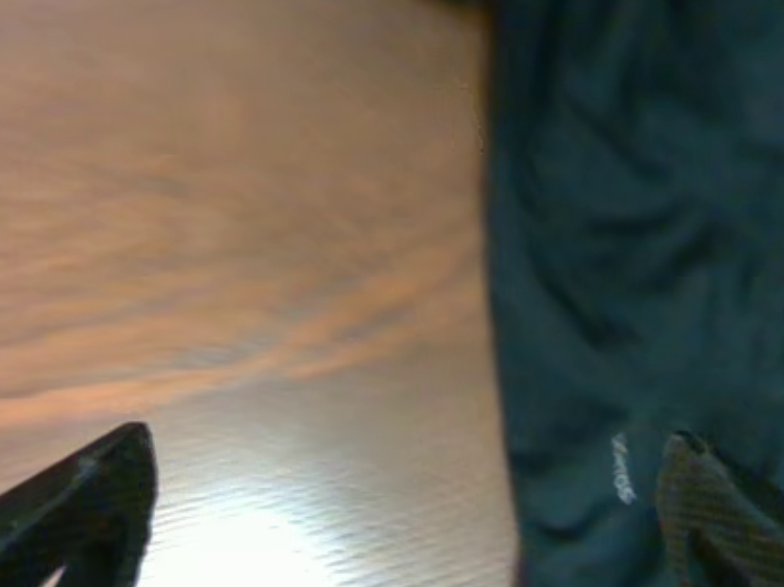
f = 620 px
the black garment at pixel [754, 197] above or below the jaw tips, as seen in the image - above
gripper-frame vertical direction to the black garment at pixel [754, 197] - down
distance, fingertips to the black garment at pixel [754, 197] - 270 mm
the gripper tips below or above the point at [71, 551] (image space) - above
